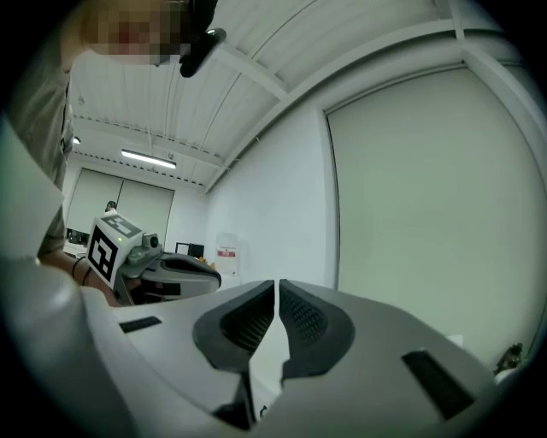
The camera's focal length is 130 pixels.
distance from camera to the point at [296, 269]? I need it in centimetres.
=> roughly 86.1 centimetres
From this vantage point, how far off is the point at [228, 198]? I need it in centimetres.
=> roughly 231.7 centimetres
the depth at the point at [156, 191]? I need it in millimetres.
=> roughly 3127 millimetres
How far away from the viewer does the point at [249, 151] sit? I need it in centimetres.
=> roughly 202.3 centimetres
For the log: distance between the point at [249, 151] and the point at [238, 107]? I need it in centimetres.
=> roughly 73.6 centimetres
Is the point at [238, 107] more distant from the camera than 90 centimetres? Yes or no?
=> yes
